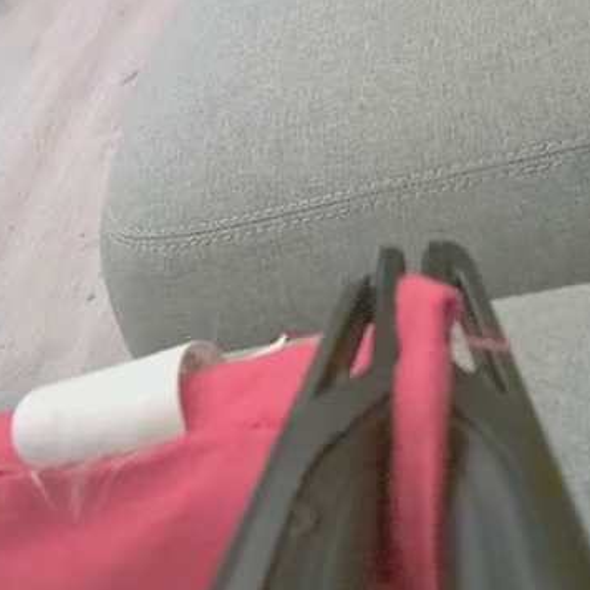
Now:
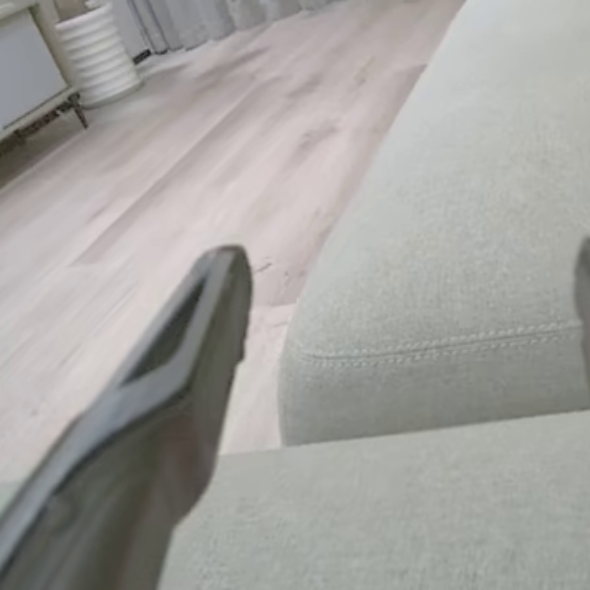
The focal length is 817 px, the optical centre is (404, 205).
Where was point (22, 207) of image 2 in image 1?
out of view
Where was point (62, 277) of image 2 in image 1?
out of view
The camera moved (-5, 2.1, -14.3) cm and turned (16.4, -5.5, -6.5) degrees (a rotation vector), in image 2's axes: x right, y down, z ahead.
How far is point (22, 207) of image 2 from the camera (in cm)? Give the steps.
Match in image 1: out of view, so can't triangulate
Depth by eye ≈ 240.6 cm
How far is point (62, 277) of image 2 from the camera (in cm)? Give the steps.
Match in image 1: out of view, so can't triangulate
Depth by eye ≈ 180.1 cm
